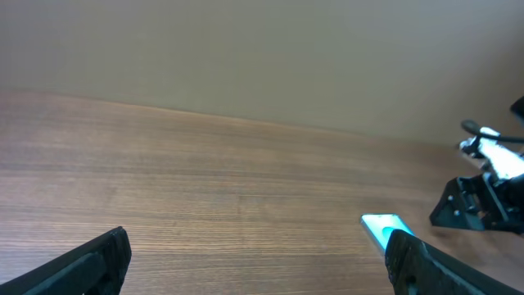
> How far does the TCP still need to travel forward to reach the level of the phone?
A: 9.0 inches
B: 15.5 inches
A
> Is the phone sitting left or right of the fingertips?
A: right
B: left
A
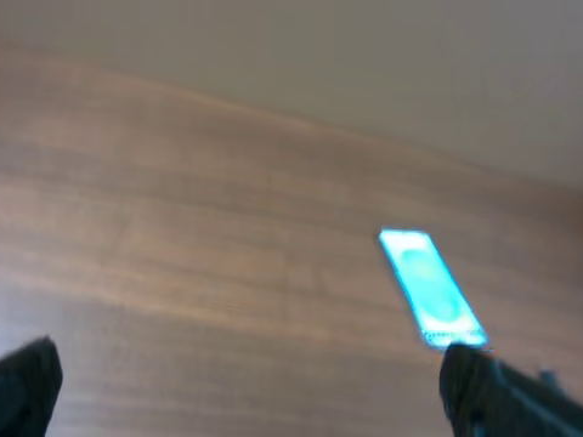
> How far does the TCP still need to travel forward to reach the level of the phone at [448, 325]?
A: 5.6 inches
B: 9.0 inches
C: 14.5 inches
B
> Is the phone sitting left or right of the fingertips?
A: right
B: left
A
